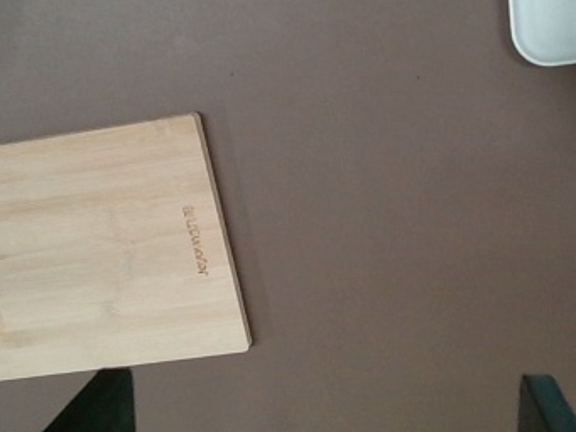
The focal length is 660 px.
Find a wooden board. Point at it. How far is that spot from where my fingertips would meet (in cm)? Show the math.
Where the fingertips would meet: at (327, 411), depth ≈ 16.4 cm
Wooden board: at (95, 250), depth ≈ 62.7 cm
Ahead = object depth − fingertip depth = 62.7 − 16.4 = 46.3 cm
Right of the fingertips ≈ -25.2 cm
Down from the fingertips ≈ 2.1 cm
Straight-line distance = √(ahead² + right² + down²) = √(46.3² + (-25.2)² + 2.1²) = 52.8 cm
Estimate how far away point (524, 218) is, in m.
0.61
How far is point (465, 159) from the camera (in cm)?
60.1
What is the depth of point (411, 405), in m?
0.67
